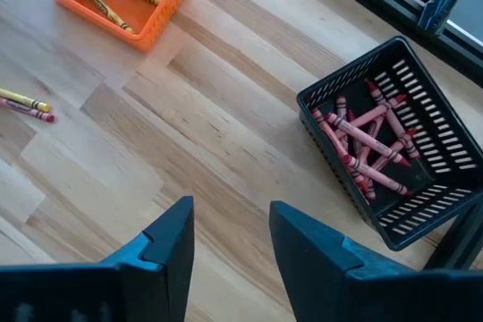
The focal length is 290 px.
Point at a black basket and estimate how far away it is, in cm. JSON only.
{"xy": [448, 178], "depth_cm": 27.6}
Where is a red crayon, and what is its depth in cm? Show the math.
Location: (378, 147)
Edge pixels: (327, 115), (409, 166)
Apparent span = √((409 - 327)² + (166 - 115)²) = 97 px
Physical span ≈ 9.2 cm
Distance from the camera = focal length · physical span / apparent span = 290 · 9.2 / 97 = 27.5 cm
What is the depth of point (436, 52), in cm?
30.3
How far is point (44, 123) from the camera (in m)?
0.298
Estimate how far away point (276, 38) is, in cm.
30.9
